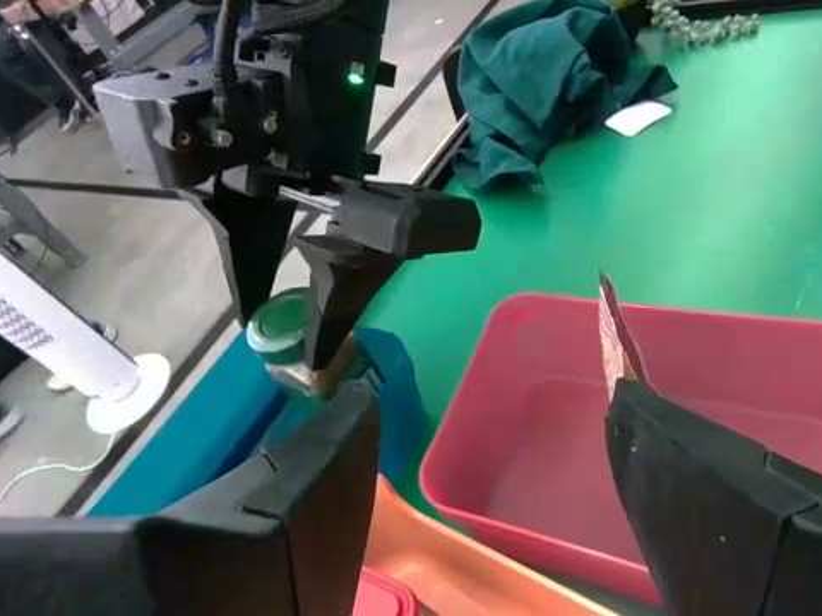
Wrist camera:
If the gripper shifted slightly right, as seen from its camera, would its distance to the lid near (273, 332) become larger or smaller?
Larger
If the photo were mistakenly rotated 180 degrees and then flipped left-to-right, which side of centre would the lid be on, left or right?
Left
